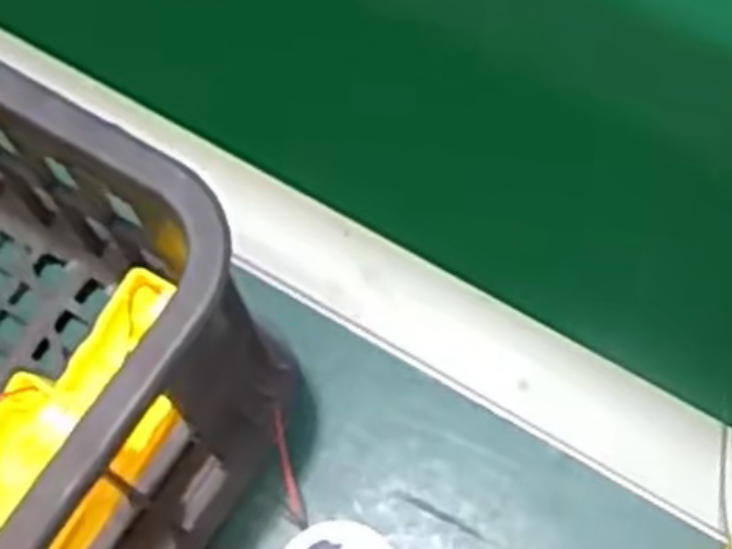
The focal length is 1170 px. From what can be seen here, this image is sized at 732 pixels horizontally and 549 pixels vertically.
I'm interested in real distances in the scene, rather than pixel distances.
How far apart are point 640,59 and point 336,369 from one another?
19.47 inches

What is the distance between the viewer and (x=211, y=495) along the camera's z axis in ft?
1.502

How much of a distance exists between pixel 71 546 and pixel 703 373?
609 mm

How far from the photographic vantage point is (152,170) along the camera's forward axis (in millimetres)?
373

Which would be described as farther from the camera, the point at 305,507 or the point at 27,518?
the point at 305,507

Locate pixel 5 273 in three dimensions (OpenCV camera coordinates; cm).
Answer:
(-15.1, 0.0, 50.8)

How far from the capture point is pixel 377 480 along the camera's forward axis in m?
0.466

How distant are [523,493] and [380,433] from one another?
2.49 inches

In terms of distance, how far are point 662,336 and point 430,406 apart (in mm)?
465

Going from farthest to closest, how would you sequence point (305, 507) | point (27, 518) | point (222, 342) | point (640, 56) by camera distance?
point (640, 56) → point (305, 507) → point (222, 342) → point (27, 518)

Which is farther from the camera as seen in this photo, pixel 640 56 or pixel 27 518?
pixel 640 56

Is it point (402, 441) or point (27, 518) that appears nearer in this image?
point (27, 518)

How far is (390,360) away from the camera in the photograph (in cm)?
48.8

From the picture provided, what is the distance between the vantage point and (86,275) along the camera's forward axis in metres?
0.500

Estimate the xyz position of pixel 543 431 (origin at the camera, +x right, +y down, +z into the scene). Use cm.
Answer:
(7.1, 6.3, 46.3)

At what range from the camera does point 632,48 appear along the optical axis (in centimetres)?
88.2

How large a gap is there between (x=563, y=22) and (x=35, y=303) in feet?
1.772

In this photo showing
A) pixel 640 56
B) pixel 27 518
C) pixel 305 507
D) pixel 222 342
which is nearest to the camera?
pixel 27 518

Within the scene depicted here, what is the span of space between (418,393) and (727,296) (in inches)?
18.75

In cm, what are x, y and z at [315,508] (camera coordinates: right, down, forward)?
(-2.0, 9.2, 45.9)

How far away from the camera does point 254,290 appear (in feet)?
1.646

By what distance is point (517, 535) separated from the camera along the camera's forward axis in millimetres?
447

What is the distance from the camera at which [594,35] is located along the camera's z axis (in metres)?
0.896
